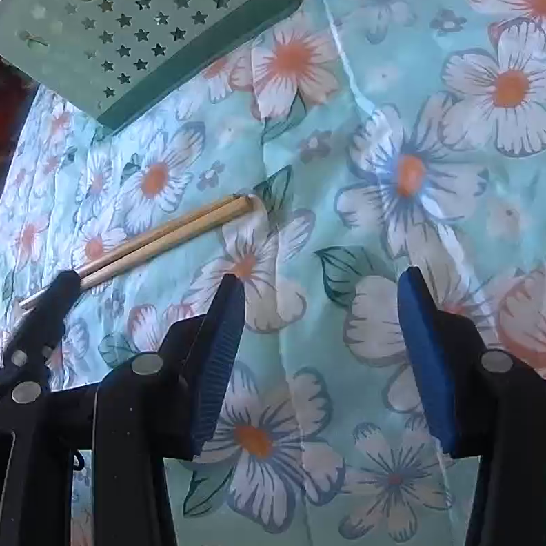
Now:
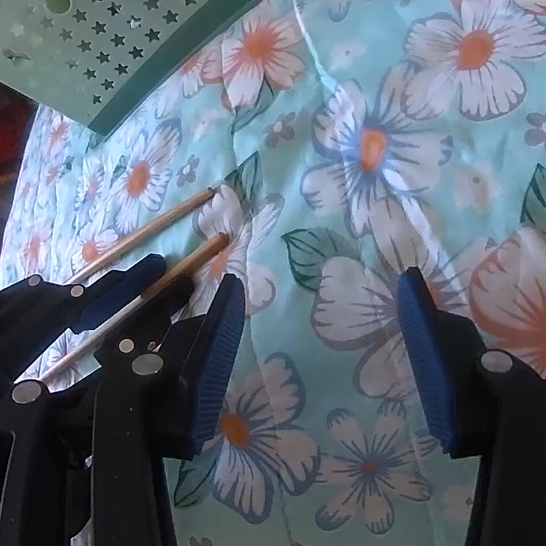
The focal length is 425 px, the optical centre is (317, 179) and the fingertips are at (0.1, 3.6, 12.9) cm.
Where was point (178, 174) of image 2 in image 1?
[199, 177]
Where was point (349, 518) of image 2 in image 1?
[372, 527]
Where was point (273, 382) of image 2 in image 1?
[300, 396]
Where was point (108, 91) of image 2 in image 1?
[123, 85]
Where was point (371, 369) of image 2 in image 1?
[400, 385]
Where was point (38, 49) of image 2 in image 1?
[57, 35]
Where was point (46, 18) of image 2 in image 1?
[70, 4]
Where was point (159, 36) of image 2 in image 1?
[185, 36]
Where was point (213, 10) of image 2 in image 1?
[243, 16]
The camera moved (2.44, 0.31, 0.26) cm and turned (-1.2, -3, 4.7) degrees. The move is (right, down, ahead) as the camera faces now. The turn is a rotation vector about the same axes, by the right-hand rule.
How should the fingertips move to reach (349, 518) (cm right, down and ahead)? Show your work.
In image 1: (372, 527)
Lens distortion: too large to triangulate
Depth by eye ≈ 11.0 cm
Right of the camera ≈ 1.1 cm
Down from the camera ≈ 11.5 cm
From the fingertips = (right, down, depth) - fingertips = (1.1, 11.5, 11.0) - (0.1, 3.6, 12.9) = (1.0, 7.9, -1.9) cm
If I closed now, would that point be between the fingertips? no
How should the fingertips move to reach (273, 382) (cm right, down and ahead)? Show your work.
In image 1: (300, 396)
Lens distortion: noticeable, but triangulation still works here
Corrected for the turn = (300, 396) rotated by (1.2, 3, -4.7) degrees = (340, 385)
Shift in x = 340 - 273 = 67 px
Pixels from centre = 340 - 317 = 23 px
Depth = (focal length * move right - pixels from centre * move ahead) / shift = (425 * 2.44 - 23 * 0.26) / 67 = (1037 - 5.98) / 67 = 1031.02 / 67 = 15.4 cm
Right of the camera ≈ -1.8 cm
Down from the camera ≈ 8.0 cm
From the fingertips = (right, down, depth) - fingertips = (-1.8, 8.0, 15.4) - (0.1, 3.6, 12.9) = (-1.9, 4.4, 2.5) cm
If I closed now, would that point be between the fingertips? no
